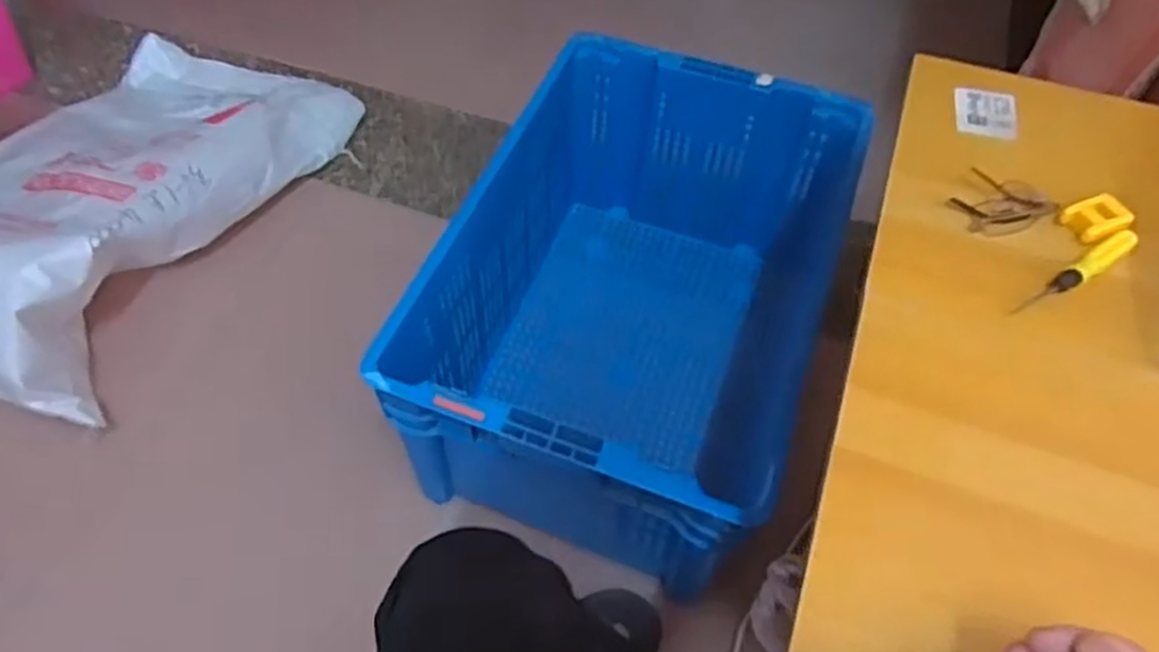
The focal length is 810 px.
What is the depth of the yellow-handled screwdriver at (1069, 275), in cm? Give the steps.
Edge pixels: (1013, 313), (1135, 232)
Actual span parallel to the image plane ≈ 10.4 cm
Span in the image = √((1135 − 1013)² + (313 − 232)²) = 146 px
Depth = focal length × actual span ÷ span in the image = 810 × 10.4 ÷ 146 = 57.7 cm
